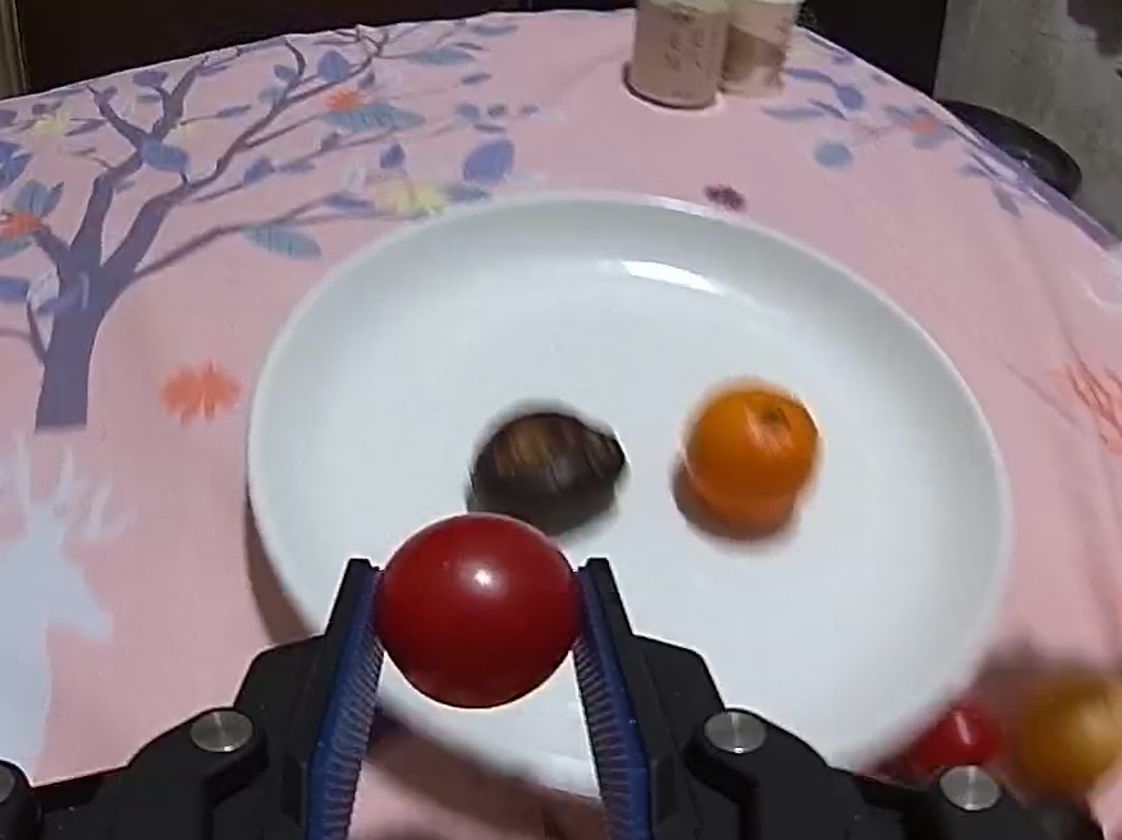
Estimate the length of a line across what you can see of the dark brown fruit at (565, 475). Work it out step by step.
True size: about 4.4 cm
Endpoints: (479, 448), (615, 492)
Apparent size = sqrt((615 - 479)^2 + (492 - 448)^2) = 143 px
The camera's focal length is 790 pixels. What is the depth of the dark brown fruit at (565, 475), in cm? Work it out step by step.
Depth = focal length * true size / apparent size = 790 * 4.4 / 143 = 24.3 cm
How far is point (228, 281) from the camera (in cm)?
34.5
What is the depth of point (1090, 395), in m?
0.29
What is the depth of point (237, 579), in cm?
23.7
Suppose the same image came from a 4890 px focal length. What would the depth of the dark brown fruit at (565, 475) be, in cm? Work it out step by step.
Depth = focal length * true size / apparent size = 4890 * 4.4 / 143 = 150.5 cm
